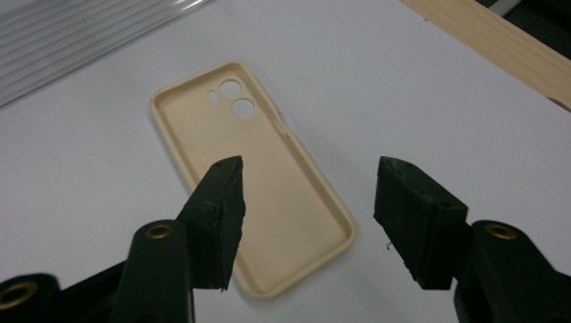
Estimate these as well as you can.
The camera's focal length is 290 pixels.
the spot at pixel <546, 189> depth estimate (cm): 21.5
lens-to-spot at pixel <309, 256> distance (cm): 18.8
farther from camera (the spot at pixel <125, 39> vs the spot at pixel <88, 206>): spot at pixel <125, 39>
depth reading for the spot at pixel <49, 72> (cm): 23.2
camera range to the spot at pixel <291, 15> (cm): 27.3
the spot at pixel <199, 292> depth value (cm): 17.6
